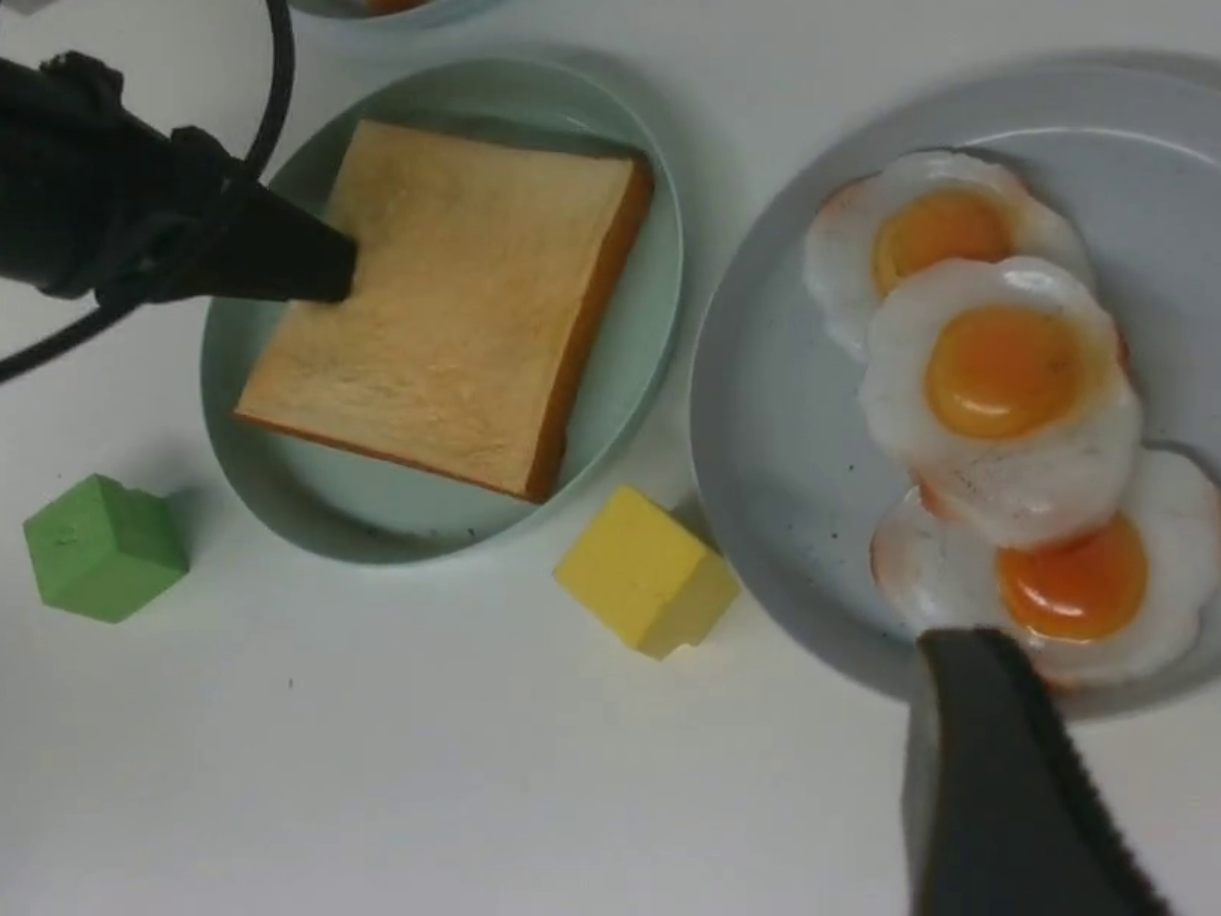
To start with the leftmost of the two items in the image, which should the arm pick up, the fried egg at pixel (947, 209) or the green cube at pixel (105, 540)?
the green cube
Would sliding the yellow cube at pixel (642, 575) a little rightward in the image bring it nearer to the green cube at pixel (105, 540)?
no
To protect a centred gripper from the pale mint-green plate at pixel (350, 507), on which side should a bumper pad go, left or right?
left
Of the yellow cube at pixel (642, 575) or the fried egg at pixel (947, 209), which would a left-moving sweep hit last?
the yellow cube
